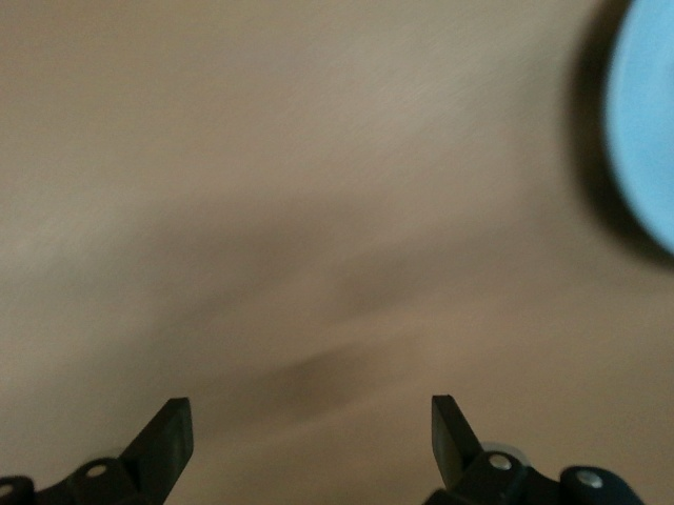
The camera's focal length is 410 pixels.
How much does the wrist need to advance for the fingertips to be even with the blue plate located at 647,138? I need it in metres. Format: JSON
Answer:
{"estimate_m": 0.066}
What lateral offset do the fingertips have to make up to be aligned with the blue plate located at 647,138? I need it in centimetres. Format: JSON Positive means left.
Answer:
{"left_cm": -17.7}
